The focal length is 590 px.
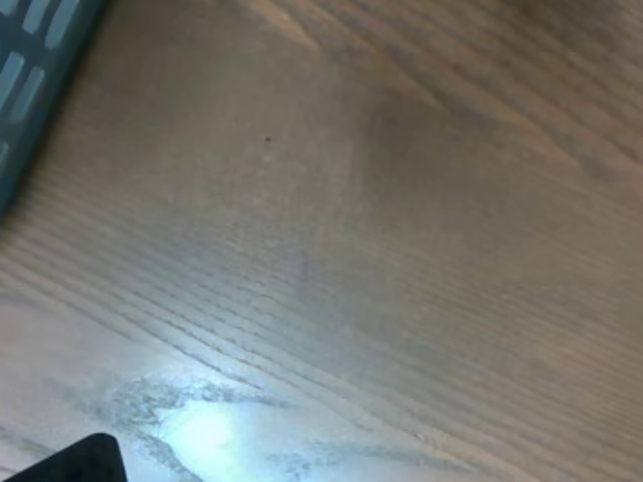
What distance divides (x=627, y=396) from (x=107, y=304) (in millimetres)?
297

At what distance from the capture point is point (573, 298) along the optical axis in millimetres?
321

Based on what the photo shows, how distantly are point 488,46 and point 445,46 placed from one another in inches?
0.97

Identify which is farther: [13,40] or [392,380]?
[392,380]

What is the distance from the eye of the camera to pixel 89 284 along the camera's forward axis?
32.5cm

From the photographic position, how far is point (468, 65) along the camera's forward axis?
322 millimetres

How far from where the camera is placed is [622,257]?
0.321 m

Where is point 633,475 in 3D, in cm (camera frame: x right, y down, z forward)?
(18.5, 14.0, 32.1)

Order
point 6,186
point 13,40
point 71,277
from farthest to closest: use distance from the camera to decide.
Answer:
point 71,277
point 6,186
point 13,40

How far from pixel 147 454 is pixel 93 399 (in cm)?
4.1

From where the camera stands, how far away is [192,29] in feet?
1.062

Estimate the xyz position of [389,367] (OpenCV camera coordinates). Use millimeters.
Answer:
(38, 71, 323)

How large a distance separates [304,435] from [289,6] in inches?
9.17

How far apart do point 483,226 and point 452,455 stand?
13.2cm

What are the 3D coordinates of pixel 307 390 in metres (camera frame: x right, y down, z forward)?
(-0.007, 0.082, 0.324)

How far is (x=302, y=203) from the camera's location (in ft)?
1.061

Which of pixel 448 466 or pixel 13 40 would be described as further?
pixel 448 466

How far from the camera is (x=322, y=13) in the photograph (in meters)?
0.323

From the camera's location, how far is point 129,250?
1.065ft

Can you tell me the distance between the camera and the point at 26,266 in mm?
325

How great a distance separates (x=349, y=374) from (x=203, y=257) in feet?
0.332

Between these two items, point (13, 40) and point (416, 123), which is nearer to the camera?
point (13, 40)

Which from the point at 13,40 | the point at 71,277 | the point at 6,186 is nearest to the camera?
the point at 13,40
